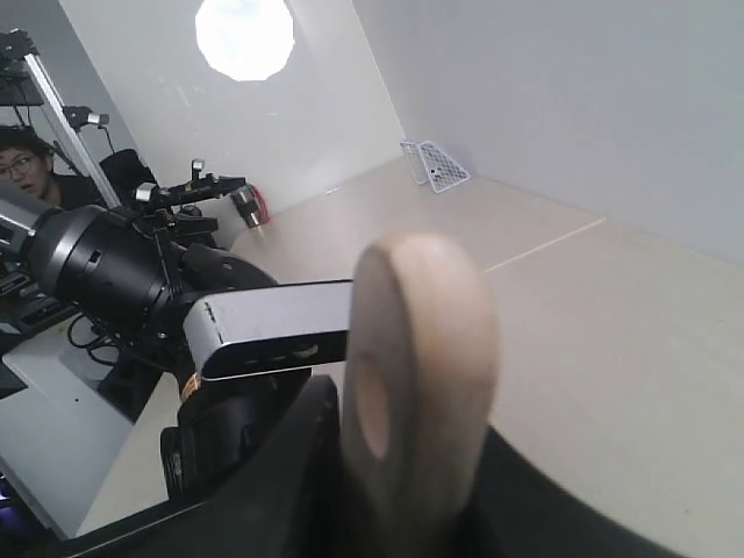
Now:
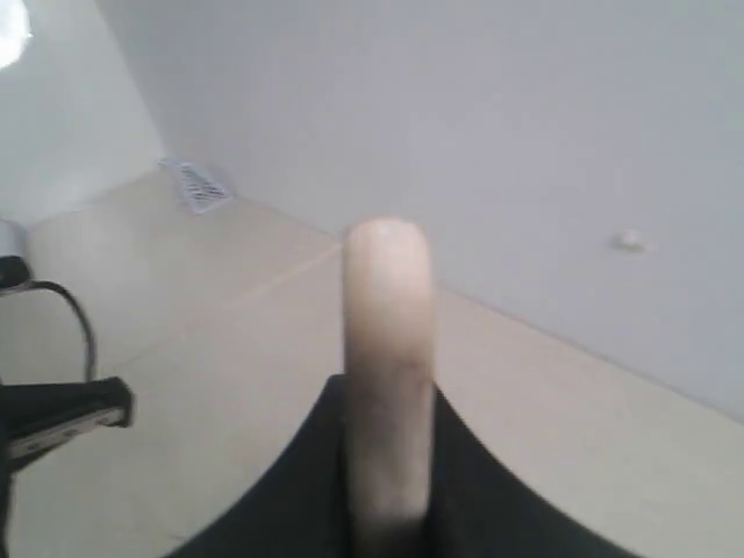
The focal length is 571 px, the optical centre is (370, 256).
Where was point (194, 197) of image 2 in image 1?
[434, 178]
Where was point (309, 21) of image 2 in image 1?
out of view
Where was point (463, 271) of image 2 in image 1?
out of view
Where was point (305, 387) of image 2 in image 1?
[548, 368]
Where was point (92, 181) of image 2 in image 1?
[343, 167]
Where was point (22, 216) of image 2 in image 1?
[286, 198]
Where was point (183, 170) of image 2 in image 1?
[423, 149]
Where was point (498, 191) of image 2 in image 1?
out of view
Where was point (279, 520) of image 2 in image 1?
on the gripper
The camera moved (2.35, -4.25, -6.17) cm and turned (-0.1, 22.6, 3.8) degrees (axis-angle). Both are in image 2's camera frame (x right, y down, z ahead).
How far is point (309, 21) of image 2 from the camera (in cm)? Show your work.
Match in image 1: out of view, so can't triangulate
Depth by eye ≈ 67.1 cm
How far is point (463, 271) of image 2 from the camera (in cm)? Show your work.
Match in image 1: out of view, so can't triangulate
Depth by eye ≈ 63.4 cm
